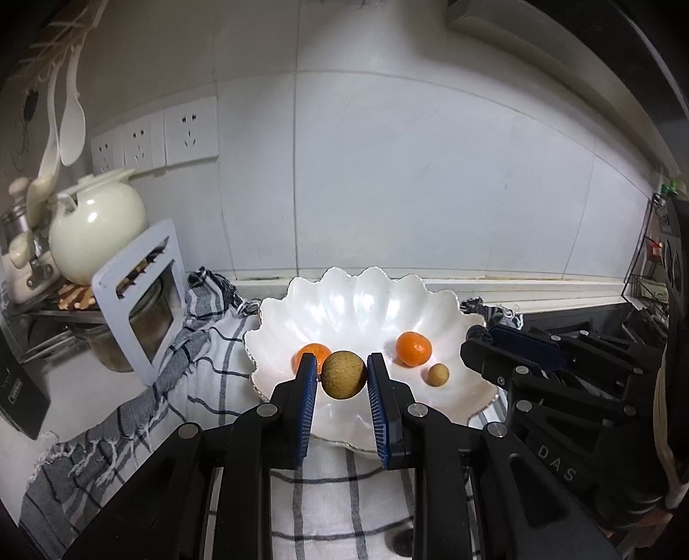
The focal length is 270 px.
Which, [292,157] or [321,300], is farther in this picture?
[321,300]

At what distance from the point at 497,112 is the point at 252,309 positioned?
0.49 m

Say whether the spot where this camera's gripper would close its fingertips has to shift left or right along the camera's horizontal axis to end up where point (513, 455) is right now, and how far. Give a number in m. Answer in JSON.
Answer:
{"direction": "right", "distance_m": 0.046}

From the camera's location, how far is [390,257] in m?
0.41

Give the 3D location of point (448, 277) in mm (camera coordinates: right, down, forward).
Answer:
(191, -26, 444)

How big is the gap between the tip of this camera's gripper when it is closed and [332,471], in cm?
15.7

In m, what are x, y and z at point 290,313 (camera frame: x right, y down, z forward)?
(-0.066, 0.028, 0.338)

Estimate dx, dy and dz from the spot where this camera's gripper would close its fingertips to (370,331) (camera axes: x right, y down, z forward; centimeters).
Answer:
(4.1, 2.0, 24.3)

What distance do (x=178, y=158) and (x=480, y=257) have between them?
51.6cm

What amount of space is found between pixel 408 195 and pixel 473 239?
0.467ft

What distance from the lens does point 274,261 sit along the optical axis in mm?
403

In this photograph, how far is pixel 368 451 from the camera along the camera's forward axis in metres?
0.17

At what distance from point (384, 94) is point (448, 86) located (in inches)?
3.84

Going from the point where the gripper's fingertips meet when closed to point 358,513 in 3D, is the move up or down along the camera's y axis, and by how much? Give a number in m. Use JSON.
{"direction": "down", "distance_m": 0.160}

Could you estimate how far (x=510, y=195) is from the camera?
0.36 meters

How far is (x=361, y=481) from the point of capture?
201 mm

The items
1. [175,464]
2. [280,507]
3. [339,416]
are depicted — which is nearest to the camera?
[175,464]

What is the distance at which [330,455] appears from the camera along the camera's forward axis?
22.5 cm

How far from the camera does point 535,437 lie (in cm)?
6.4

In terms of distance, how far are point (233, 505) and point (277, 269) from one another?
15.37 inches

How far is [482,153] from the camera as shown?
322 millimetres

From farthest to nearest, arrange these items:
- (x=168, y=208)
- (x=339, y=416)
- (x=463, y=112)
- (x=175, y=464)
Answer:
(x=168, y=208) > (x=463, y=112) > (x=339, y=416) > (x=175, y=464)

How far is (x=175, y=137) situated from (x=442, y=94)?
1.252ft

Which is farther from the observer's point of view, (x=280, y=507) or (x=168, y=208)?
(x=168, y=208)

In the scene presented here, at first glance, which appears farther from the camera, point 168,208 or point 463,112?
point 168,208

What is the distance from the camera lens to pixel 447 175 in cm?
34.3

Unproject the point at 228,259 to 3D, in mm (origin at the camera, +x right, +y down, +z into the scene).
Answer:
(-181, -52, 393)
